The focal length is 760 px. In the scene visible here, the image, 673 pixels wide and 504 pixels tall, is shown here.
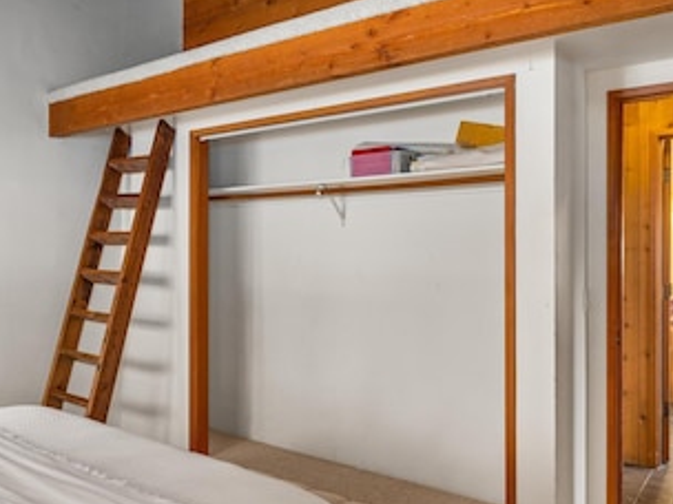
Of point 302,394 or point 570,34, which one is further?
point 302,394

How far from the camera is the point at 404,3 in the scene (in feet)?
9.17

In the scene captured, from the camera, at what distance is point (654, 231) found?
4.46 m

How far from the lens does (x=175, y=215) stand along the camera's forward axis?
4.00m

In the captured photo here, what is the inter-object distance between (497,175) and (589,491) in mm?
1409

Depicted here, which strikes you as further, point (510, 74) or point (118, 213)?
point (118, 213)

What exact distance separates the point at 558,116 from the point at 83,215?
258cm

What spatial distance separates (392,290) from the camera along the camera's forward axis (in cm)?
407

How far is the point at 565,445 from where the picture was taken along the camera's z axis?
2.97 metres

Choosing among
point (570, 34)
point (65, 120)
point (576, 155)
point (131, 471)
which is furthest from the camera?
point (65, 120)

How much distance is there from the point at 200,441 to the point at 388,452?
100 cm

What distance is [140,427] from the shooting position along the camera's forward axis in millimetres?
4240

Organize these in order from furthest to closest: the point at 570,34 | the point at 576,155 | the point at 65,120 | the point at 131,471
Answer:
the point at 65,120
the point at 576,155
the point at 570,34
the point at 131,471

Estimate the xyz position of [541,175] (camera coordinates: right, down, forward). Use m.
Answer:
(0.71, -0.26, 2.89)

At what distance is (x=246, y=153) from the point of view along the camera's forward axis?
4715mm

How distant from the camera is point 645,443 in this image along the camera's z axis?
4.48 meters

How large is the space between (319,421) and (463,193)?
59.5 inches

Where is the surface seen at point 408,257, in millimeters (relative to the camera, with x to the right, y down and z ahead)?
(350, 37, 4007)

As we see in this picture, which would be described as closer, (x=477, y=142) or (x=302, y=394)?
(x=477, y=142)

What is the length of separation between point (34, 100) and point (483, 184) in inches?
93.3

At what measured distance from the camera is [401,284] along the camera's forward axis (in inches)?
159

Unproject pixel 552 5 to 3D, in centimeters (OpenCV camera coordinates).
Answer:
(63, -73, 249)

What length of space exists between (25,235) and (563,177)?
8.68 ft
